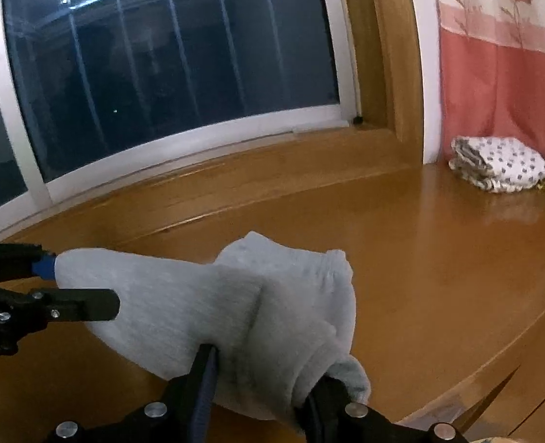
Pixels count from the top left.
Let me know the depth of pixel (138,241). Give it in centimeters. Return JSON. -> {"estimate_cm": 44.7}
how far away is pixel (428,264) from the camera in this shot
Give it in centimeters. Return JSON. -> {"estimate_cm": 30.1}
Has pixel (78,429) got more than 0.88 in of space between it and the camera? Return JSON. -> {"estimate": true}
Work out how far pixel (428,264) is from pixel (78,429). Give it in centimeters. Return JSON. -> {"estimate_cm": 33.9}
